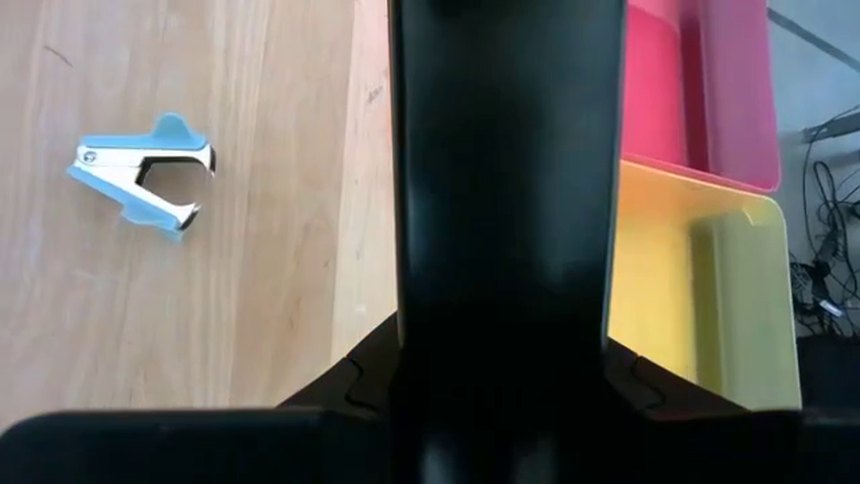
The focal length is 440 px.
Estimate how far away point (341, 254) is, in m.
0.24
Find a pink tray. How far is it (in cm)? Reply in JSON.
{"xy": [700, 118], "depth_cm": 37.2}
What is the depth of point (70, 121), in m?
0.19
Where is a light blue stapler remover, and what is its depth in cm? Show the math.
Location: (114, 160)
Edges: (119, 201), (183, 118)
Size in the image = √((183 - 119)² + (201 - 118)²) = 105 px
Physical size ≈ 4.4 cm
Distance = focal length × physical size / size in the image = 440 × 4.4 / 105 = 18.4 cm
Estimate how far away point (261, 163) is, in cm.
22.6
